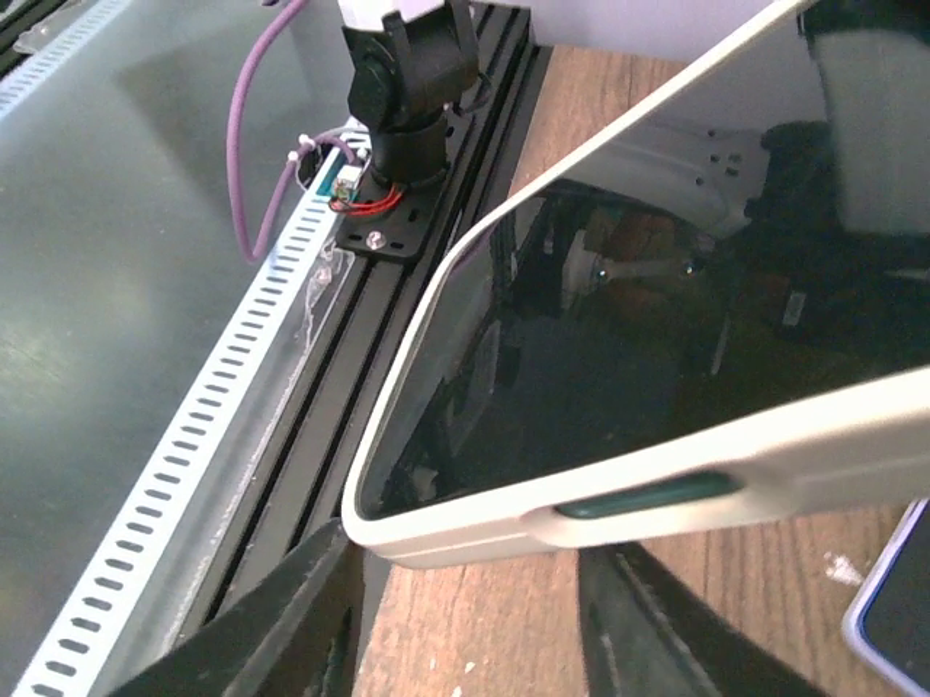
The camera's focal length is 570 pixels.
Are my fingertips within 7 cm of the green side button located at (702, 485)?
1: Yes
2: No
1
